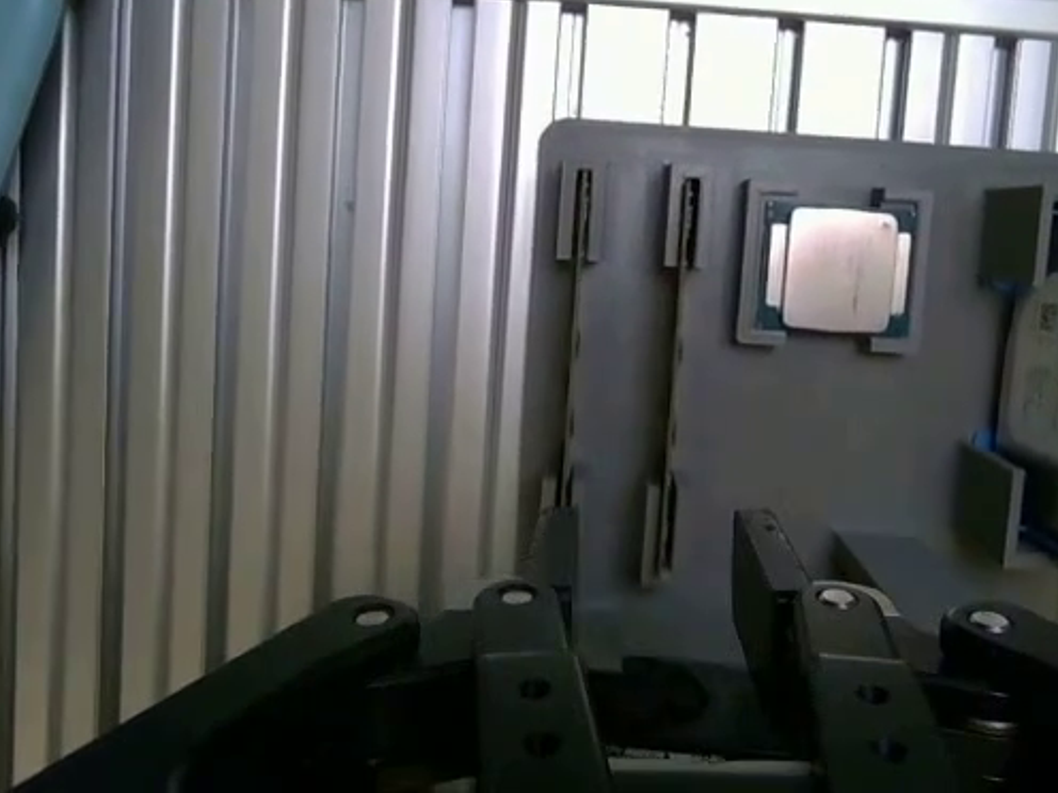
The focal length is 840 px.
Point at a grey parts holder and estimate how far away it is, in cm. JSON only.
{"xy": [700, 425], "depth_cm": 30.6}
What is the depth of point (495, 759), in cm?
7.2
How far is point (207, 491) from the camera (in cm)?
31.5
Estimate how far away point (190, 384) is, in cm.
31.3
